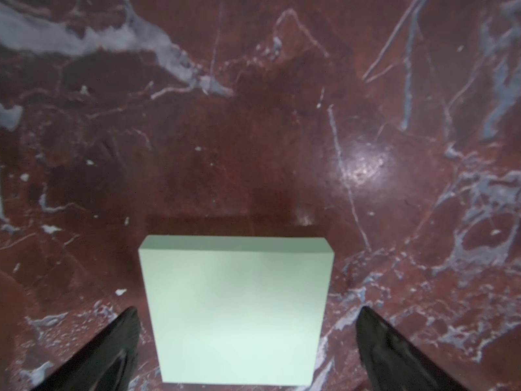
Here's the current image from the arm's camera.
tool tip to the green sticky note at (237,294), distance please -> around 1.1 centimeters
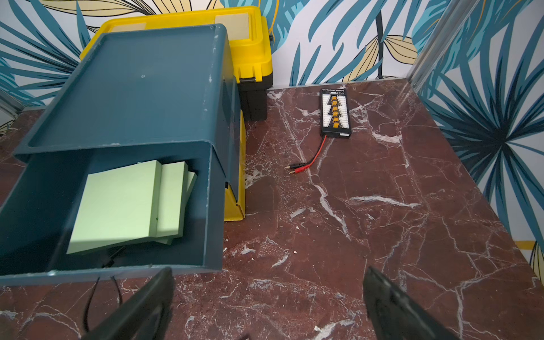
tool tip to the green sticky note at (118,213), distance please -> around 17.4 centimeters
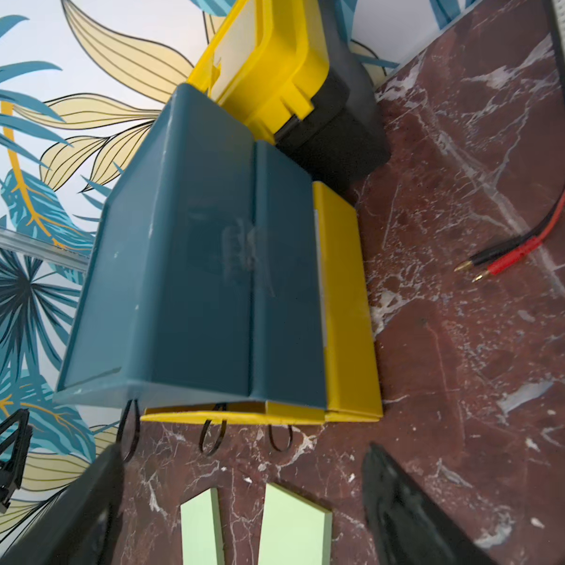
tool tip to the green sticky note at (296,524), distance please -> around 27.2 centimeters
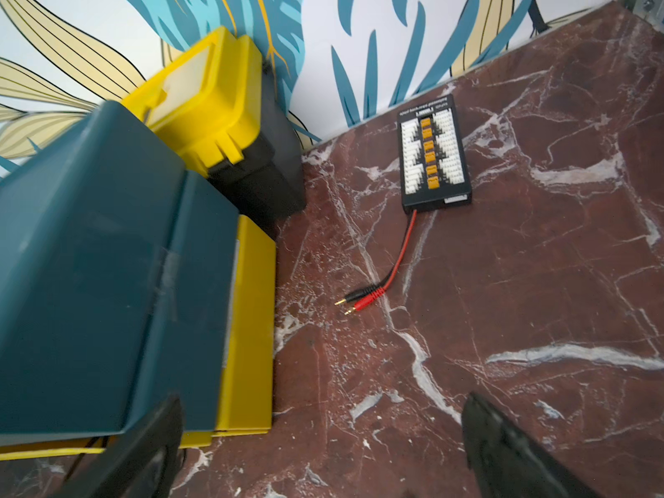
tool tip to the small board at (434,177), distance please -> around 26.6 centimeters
